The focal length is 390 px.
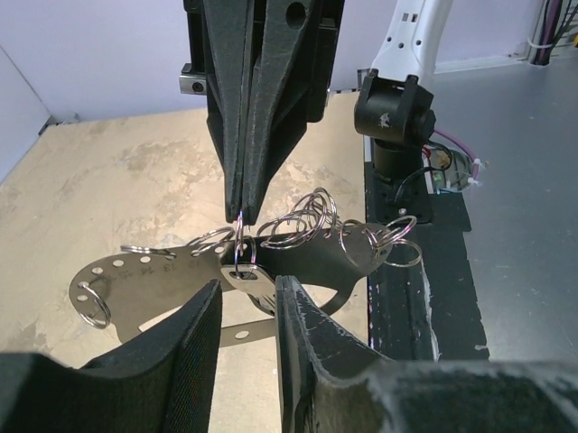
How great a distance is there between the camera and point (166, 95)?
33.03 inches

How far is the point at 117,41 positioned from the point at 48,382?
2.855ft

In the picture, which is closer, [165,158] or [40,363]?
[40,363]

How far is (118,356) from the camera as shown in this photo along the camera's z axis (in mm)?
74

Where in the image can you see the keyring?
(148, 250)

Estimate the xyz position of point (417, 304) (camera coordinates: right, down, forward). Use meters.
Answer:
(0.139, 0.096, 0.425)

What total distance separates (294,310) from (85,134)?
2.812 feet

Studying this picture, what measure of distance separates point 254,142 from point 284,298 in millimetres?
63

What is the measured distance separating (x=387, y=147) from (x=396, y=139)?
36 millimetres

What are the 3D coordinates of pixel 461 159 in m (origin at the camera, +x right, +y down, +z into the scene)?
(0.240, -0.079, 0.547)

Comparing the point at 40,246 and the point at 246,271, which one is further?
the point at 40,246

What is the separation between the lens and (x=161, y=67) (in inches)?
31.11

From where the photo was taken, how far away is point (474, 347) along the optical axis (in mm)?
382

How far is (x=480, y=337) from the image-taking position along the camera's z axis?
1.271 feet

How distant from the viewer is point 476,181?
52.3 cm

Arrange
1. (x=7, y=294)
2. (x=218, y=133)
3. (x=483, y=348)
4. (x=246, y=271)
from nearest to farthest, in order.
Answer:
(x=246, y=271)
(x=218, y=133)
(x=483, y=348)
(x=7, y=294)

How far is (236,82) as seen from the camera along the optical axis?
0.150m

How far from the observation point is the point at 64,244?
594 mm
